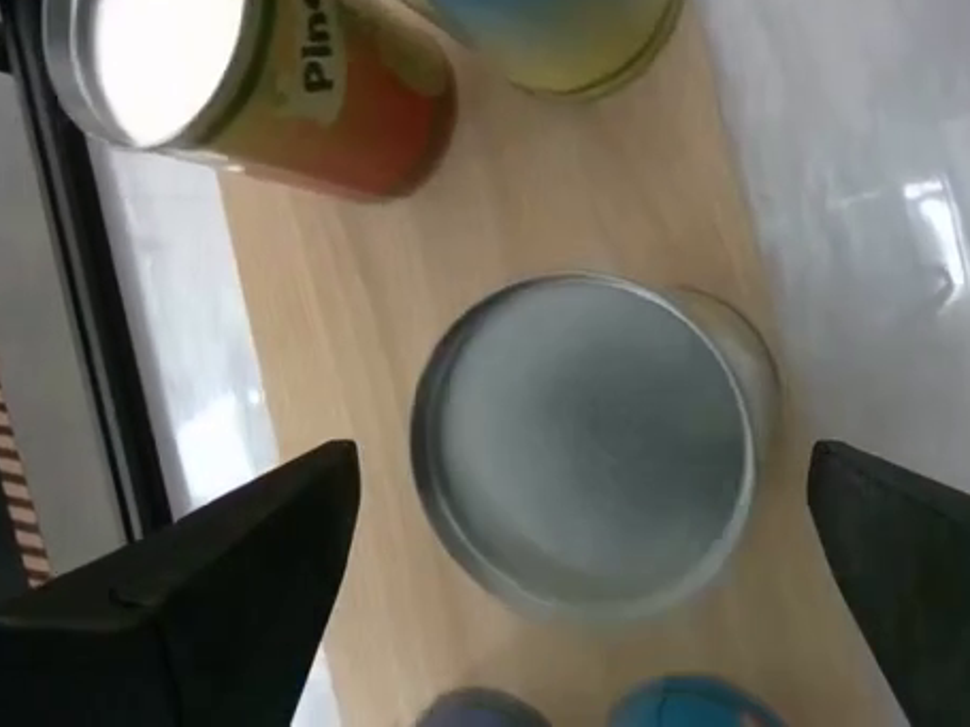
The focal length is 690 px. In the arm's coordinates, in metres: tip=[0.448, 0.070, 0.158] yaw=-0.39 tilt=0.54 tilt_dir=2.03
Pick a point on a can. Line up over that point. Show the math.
Can: pixel (587, 440)
Where the gripper would land: (625, 451)
Error right in the image ≈ -0.007 m
Error up in the image ≈ 0.002 m
Image right, in the arm's axes = (cos(yaw), sin(yaw)) = (cos(-0.39), sin(-0.39)) = (0.925, -0.380)
Image up, in the arm's axes = (-sin(yaw), cos(yaw)) = (0.380, 0.925)
Move = error right × image right + error up × image up = -0.007 × (0.925, -0.380) + 0.002 × (0.380, 0.925) = (-0.006, 0.005) m
New position = tip + move = (0.448, 0.070) + (-0.006, 0.005) = (0.442, 0.075) m
Distance to move = √((-0.006)² + 0.005²) = 0.008 m
Already lined up (within 0.02 m)? 0.008 < 0.02, so yes
